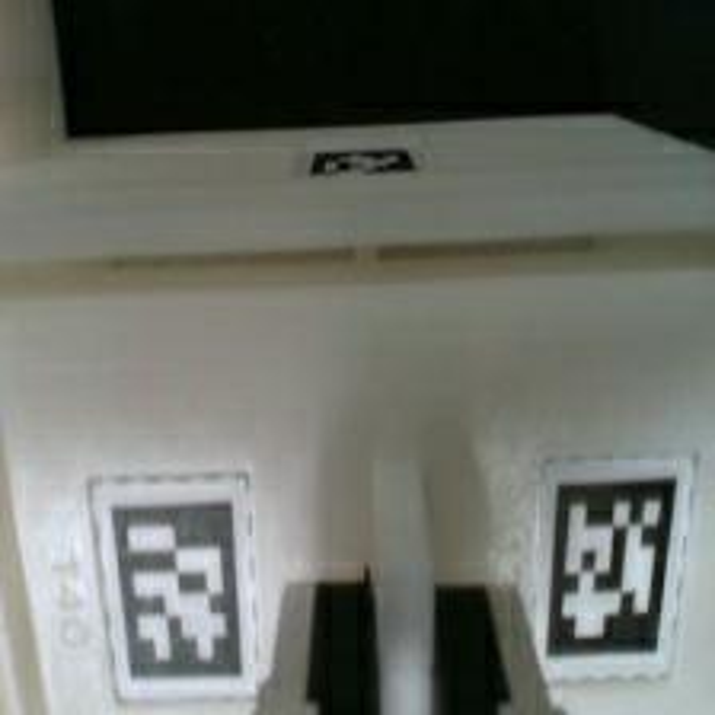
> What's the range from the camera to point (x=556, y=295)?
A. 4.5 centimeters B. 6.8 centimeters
B.
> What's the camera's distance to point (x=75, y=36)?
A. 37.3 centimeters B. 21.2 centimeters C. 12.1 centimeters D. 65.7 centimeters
C.
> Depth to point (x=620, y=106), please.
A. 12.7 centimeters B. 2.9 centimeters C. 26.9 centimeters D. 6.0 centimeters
A.
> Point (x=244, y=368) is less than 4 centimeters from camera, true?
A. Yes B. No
B.
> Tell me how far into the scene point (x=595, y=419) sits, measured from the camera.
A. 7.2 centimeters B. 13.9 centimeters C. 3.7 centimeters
A.
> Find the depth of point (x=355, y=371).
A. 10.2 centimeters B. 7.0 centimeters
B.
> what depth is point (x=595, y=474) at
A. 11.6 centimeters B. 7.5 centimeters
B.
